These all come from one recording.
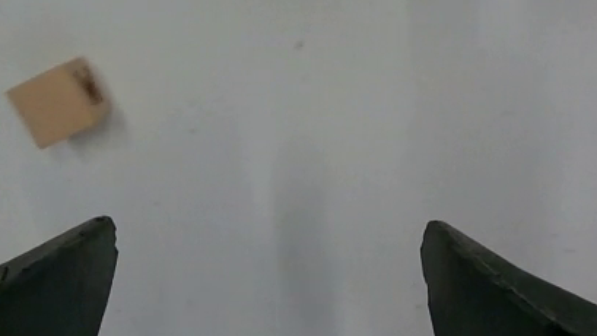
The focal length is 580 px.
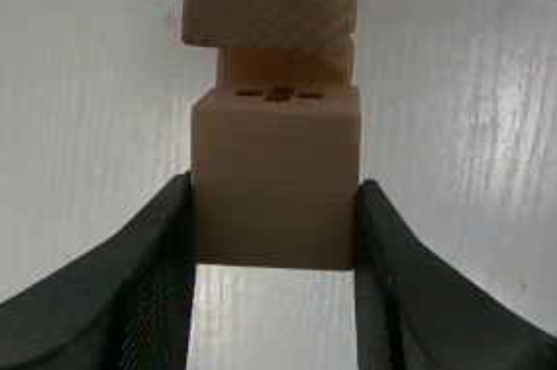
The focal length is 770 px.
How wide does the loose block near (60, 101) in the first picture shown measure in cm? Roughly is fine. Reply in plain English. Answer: 4 cm
